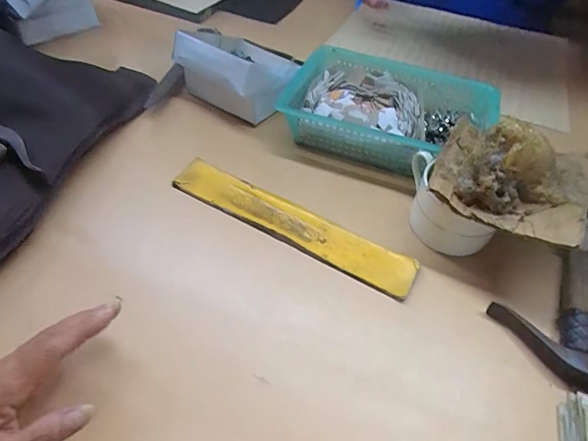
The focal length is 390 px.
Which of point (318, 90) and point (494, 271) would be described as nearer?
point (494, 271)

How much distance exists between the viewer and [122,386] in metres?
0.307

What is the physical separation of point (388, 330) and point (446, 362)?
5.2 centimetres

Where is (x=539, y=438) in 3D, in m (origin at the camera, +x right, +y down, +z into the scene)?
(0.181, 0.161, 0.287)

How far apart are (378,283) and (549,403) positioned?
159mm

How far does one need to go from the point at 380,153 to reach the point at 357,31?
30.8 centimetres

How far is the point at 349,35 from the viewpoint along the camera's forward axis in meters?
0.649

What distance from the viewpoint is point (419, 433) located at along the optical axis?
286 mm

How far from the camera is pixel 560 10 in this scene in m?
0.902

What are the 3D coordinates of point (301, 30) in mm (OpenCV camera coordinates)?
(20, -485, 994)

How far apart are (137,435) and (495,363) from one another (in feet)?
0.940

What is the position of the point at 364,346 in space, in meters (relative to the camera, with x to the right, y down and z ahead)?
(0.060, 0.106, 0.328)

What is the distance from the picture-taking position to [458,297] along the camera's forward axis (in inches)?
14.30

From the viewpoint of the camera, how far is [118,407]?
294mm

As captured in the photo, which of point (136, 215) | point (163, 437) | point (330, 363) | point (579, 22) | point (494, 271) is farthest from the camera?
point (579, 22)

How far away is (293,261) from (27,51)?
61.8 cm

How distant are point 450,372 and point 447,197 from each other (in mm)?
145

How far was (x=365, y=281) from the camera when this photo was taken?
36.6 centimetres

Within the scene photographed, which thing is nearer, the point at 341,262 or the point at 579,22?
the point at 341,262

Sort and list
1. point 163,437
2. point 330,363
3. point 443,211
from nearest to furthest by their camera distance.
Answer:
point 163,437 → point 330,363 → point 443,211

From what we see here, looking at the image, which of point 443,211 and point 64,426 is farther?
point 443,211

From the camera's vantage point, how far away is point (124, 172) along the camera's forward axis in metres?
0.451

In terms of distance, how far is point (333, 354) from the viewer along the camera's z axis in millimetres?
323
